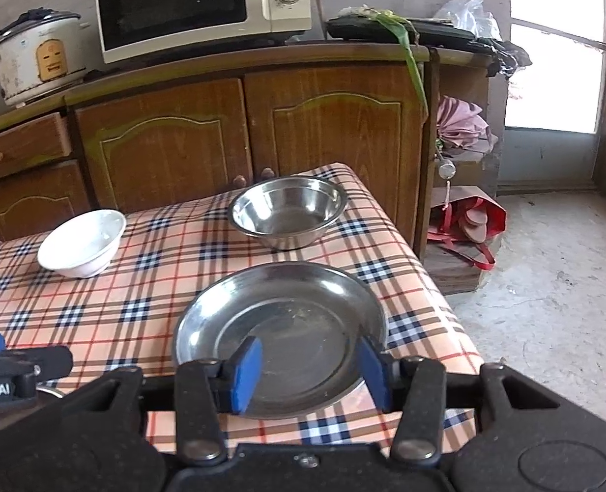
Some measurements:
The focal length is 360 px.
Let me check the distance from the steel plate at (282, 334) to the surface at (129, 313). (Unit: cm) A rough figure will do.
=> about 20cm
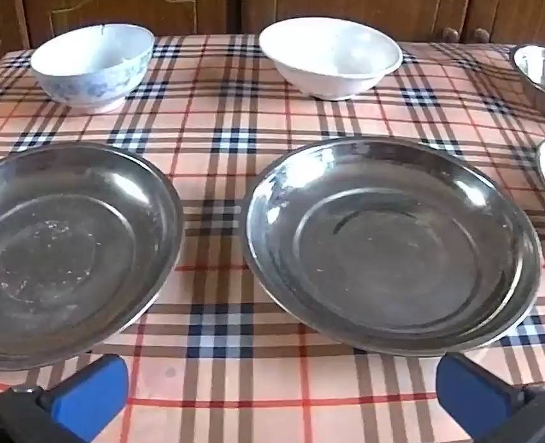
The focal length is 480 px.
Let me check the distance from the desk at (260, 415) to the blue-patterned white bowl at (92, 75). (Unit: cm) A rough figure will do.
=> about 33cm
